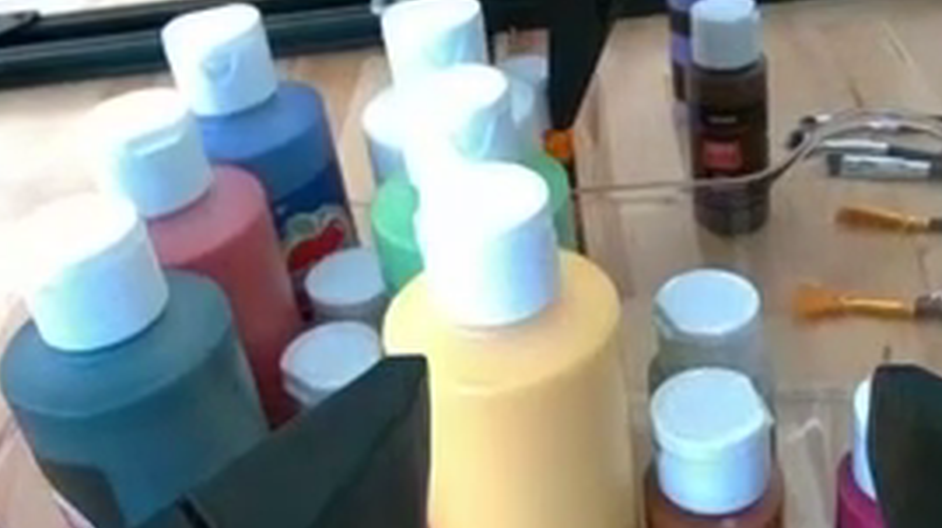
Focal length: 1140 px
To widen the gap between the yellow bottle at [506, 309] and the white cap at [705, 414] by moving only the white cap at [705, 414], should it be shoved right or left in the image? right
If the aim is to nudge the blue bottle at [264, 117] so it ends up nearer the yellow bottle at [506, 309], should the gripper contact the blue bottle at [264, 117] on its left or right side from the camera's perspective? left
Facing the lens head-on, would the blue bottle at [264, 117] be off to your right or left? right
